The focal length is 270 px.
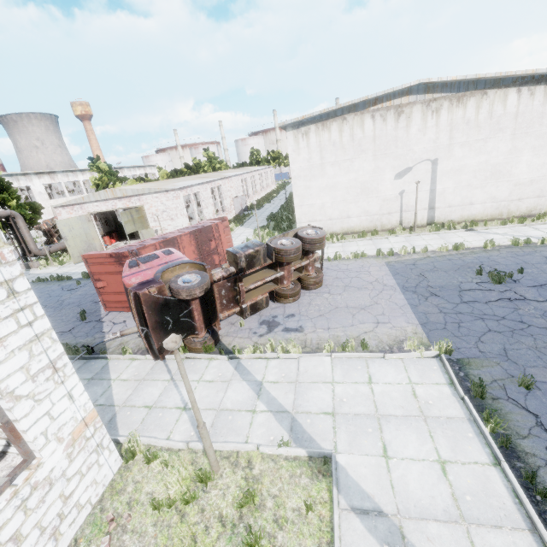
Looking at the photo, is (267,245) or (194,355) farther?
(267,245)

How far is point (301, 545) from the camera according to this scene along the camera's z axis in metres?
4.48

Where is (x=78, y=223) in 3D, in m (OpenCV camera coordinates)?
(-17.26, -4.42, 24.17)

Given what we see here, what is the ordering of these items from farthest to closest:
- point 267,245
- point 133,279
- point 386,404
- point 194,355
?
point 267,245, point 194,355, point 133,279, point 386,404

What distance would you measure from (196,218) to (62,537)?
23614 mm

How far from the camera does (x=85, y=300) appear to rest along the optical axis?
1602cm

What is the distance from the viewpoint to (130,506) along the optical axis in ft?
17.7

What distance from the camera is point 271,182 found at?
6269 cm

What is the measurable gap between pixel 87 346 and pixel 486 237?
21.0 m

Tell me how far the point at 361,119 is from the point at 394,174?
423 centimetres

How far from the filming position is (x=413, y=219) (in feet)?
63.7

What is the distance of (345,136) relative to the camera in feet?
59.4

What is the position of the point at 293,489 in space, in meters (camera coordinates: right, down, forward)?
(0.39, 4.15, 5.26)

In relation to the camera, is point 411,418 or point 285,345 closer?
point 411,418

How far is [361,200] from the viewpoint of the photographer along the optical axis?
19500 mm

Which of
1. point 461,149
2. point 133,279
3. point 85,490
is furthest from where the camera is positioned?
point 461,149

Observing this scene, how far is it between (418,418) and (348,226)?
1586 centimetres

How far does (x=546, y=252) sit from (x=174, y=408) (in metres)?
17.3

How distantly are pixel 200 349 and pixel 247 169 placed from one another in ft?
153

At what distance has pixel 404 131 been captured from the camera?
1744 cm

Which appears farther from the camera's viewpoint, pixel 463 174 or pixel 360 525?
pixel 463 174

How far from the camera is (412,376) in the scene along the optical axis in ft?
24.2

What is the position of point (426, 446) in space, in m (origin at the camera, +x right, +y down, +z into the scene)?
(3.16, 3.57, 5.64)
